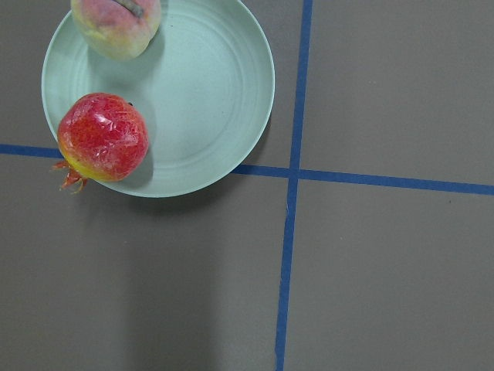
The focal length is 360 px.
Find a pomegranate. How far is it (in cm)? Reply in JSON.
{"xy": [102, 134], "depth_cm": 30.1}
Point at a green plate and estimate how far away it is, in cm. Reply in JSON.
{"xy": [199, 85], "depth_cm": 37.8}
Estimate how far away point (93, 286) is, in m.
0.37
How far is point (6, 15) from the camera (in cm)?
38.6
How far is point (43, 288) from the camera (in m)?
0.37
